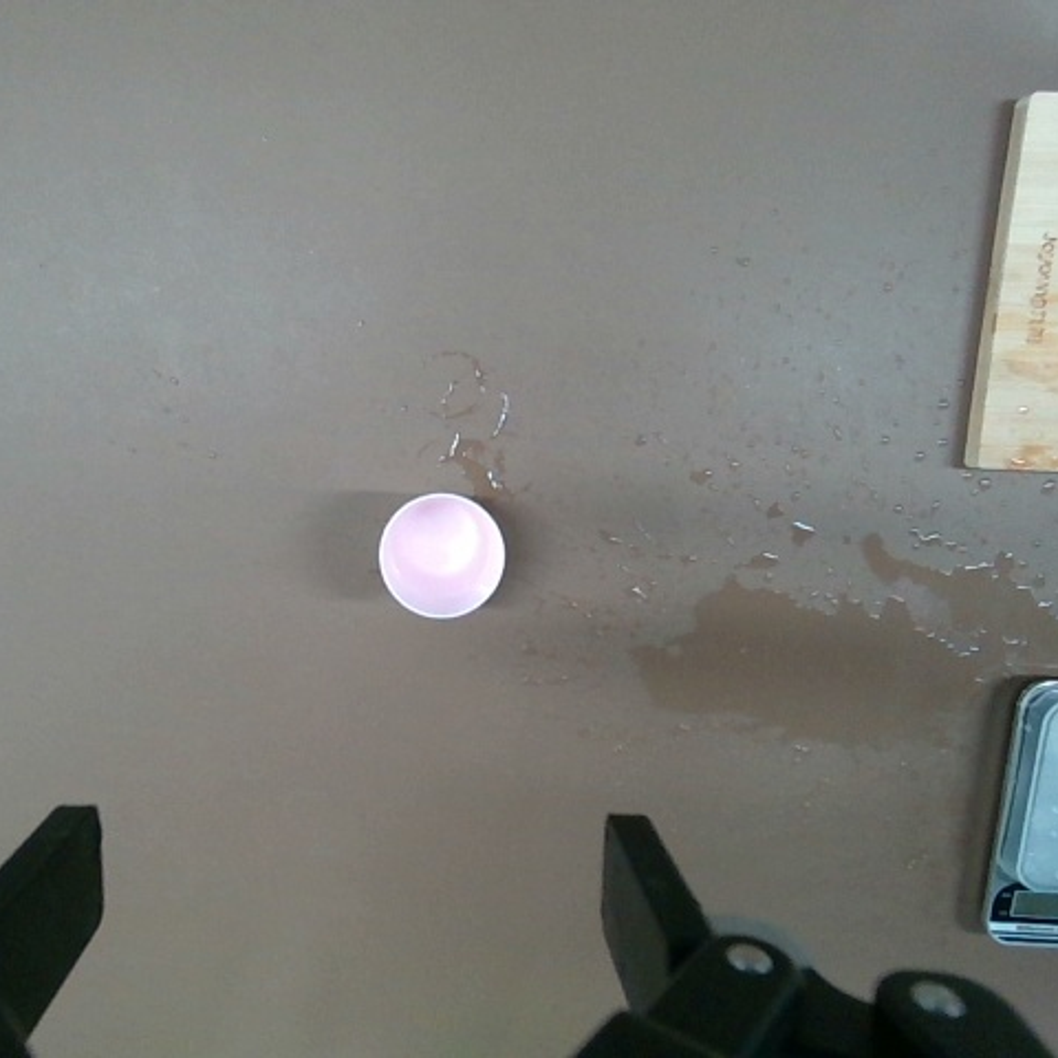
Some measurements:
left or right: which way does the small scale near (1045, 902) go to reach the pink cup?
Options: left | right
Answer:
left
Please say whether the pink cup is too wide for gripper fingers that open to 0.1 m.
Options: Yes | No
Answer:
No
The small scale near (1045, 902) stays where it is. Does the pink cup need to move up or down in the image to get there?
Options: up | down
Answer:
down
